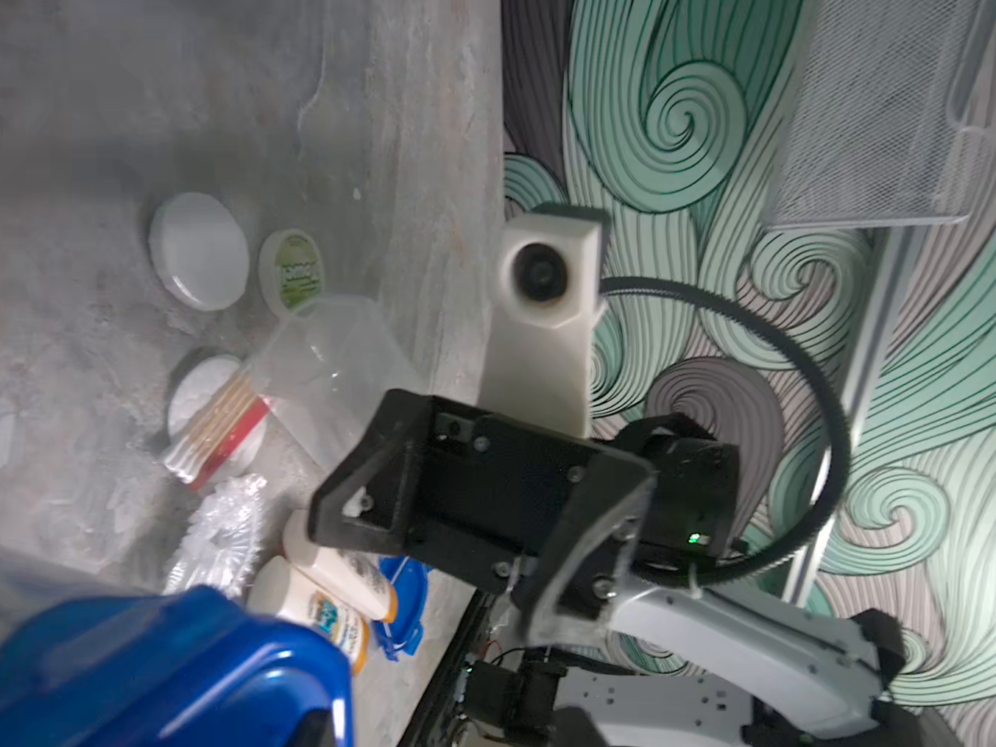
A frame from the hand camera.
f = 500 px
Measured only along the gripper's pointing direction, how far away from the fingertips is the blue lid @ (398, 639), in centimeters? 26.5 cm.
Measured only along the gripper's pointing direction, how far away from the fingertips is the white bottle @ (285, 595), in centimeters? 15.0 cm.
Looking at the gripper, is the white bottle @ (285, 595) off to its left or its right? Left.
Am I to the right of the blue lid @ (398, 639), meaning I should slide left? Yep.
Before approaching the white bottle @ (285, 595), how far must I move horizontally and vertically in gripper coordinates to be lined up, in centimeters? 8.6 cm to the left and 10.9 cm down.
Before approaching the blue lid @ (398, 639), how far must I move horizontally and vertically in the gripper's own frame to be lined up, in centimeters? 3.7 cm to the left and 26.4 cm down.
